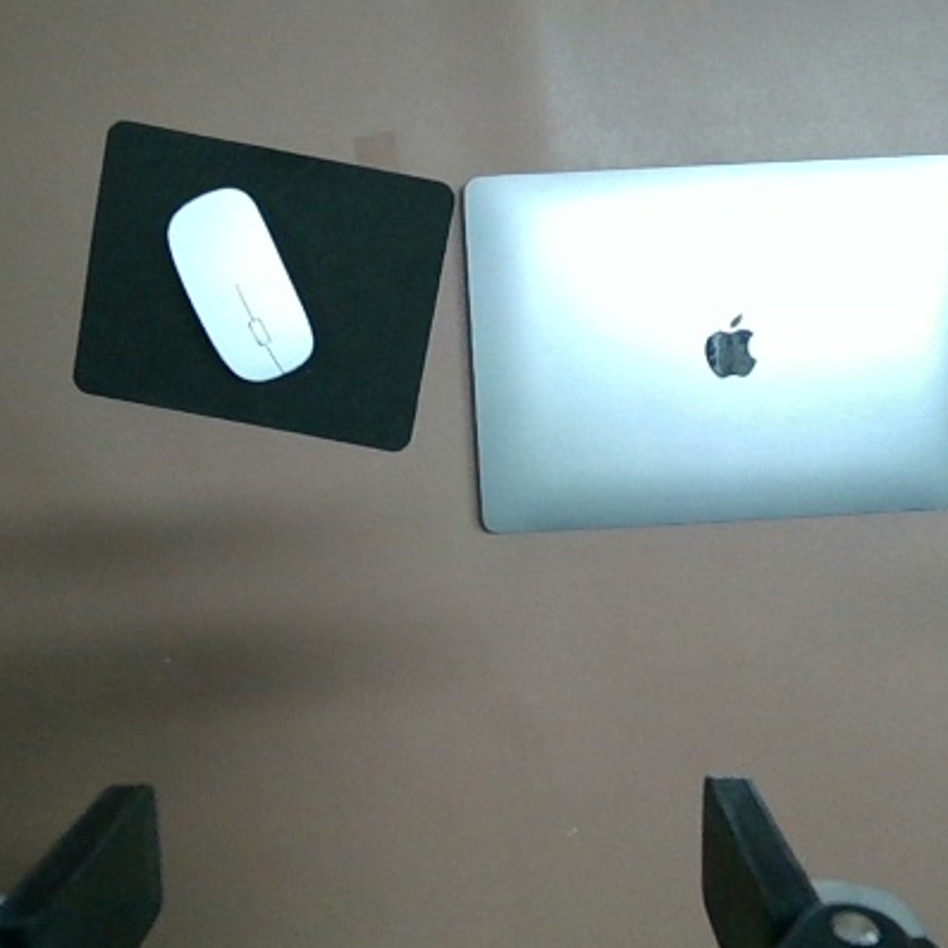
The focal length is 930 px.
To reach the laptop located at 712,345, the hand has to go right.
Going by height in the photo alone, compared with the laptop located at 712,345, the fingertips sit lower.
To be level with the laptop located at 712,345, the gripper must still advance 392 millimetres.
